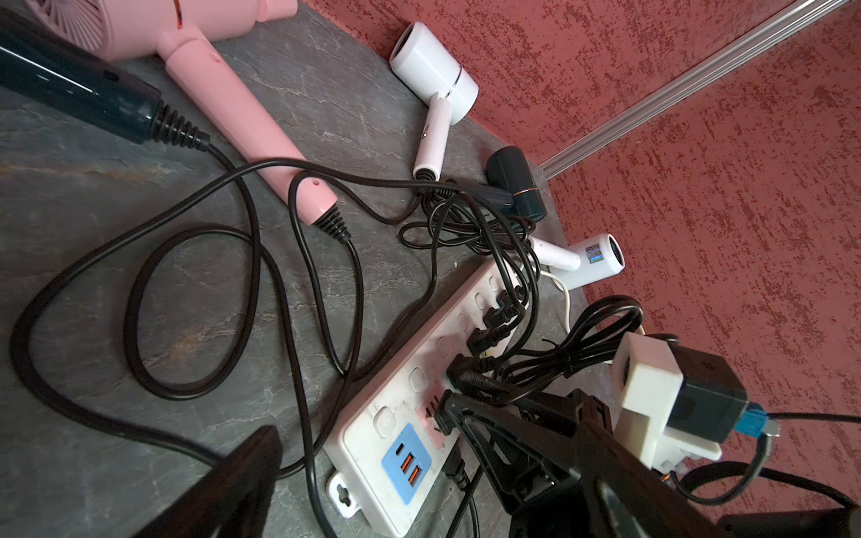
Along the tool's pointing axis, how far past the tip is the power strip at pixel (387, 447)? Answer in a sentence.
Depth-wise, along the approach, the power strip at pixel (387, 447) lies in front of the fingers by 6.6 cm.
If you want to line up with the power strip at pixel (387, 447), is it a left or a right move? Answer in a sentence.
Aligning the TCP with the power strip at pixel (387, 447) requires a shift to the left.
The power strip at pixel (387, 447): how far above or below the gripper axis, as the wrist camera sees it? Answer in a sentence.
Relative to where the jaws point in the wrist view, the power strip at pixel (387, 447) is 10.2 cm down.
